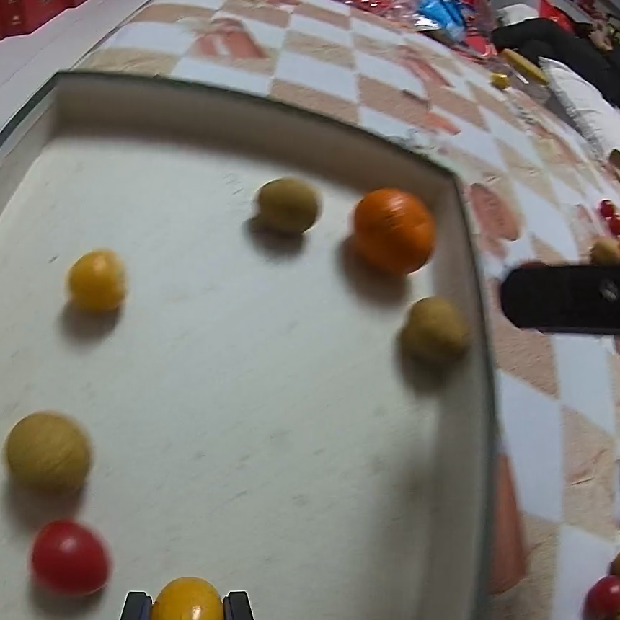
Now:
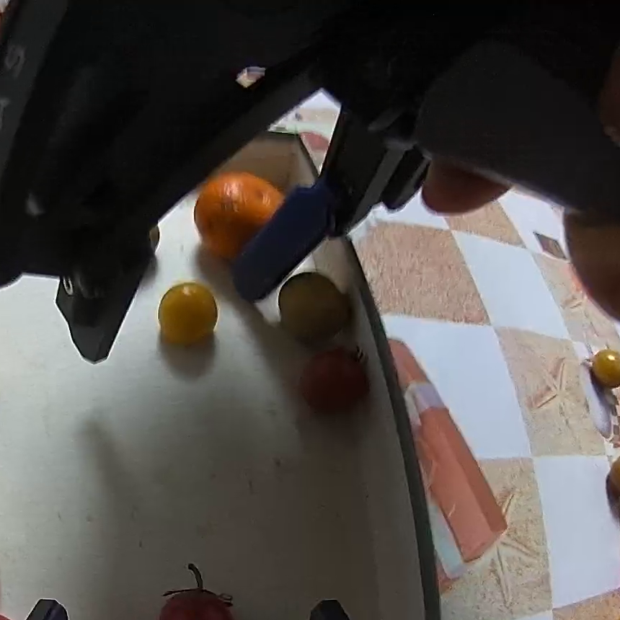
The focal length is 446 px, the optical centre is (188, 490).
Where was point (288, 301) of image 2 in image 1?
[418, 321]
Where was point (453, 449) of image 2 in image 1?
[506, 494]
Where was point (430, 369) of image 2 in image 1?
[505, 421]
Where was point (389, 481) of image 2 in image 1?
[463, 505]
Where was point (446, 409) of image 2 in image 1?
[508, 459]
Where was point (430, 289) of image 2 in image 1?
[520, 351]
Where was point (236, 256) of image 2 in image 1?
[384, 266]
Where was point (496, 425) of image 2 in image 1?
[541, 486]
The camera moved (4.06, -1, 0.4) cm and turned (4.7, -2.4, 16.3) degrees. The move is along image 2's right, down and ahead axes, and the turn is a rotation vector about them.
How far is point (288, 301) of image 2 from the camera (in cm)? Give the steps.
Match in image 1: (418, 321)
Lens distortion: too large to triangulate
Depth by eye ≈ 14.9 cm
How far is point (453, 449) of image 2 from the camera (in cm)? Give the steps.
Match in image 1: (506, 494)
Lens distortion: too large to triangulate
Depth by eye ≈ 15.5 cm
